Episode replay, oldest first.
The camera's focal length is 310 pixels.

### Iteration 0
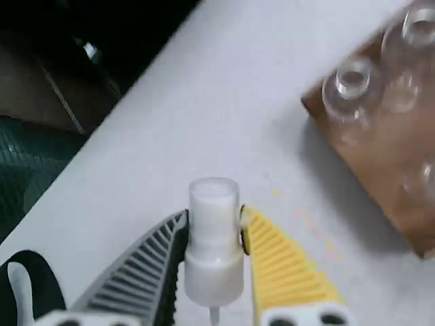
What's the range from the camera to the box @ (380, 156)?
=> Approx. 28.2 centimetres.
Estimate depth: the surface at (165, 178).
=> Approx. 36.9 centimetres.
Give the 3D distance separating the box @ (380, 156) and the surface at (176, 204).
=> Approx. 21.8 centimetres.

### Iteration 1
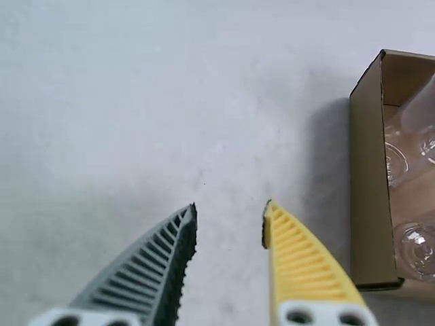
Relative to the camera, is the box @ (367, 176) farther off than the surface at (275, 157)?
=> No.
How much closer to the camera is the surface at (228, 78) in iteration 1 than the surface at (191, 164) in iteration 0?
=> 9.4 centimetres.
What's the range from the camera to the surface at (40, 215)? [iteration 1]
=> Approx. 20.3 centimetres.
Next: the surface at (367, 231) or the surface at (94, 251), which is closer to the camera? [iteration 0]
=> The surface at (367, 231).
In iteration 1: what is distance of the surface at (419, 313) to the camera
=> Approx. 18.8 centimetres.
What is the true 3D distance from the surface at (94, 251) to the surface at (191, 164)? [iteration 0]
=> Approx. 17.2 centimetres.
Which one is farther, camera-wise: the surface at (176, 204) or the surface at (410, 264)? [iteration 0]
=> The surface at (176, 204).
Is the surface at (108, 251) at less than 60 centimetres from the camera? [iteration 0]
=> Yes.
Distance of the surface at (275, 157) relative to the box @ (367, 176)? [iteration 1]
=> Approx. 6.4 centimetres.
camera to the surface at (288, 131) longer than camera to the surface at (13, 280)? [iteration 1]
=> Yes.
